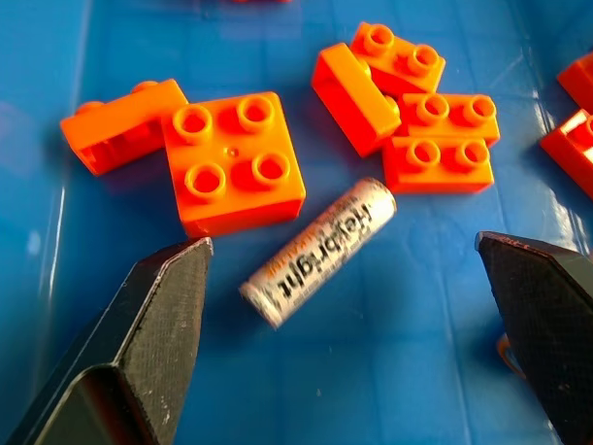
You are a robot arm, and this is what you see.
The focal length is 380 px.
Kindly provide the distance between the surface at (129, 63) and the silvery battery @ (321, 249). Use cm. Roughly is fine.
roughly 8 centimeters
Between the surface at (510, 147) and the surface at (265, 206), which is further from where the shot was taken?
The surface at (510, 147) is the more distant one.
Tell me how far into the scene the silvery battery @ (321, 249) sits, measured from the camera. Use cm. Roughly is fine.
Approximately 10 centimeters.
In three-dimensional space, how far apart are the surface at (50, 229) and the surface at (255, 213) in cm? Roughly is fine.
approx 5 centimeters
Find the depth of the surface at (50, 229). Use cm. Roughly is fine.
Approximately 10 centimeters.
What is the depth value of the surface at (255, 213) in cm? Roughly is fine.
The surface at (255, 213) sits about 10 centimeters away.
The surface at (129, 63) is it farther from camera than the surface at (36, 211)?
yes
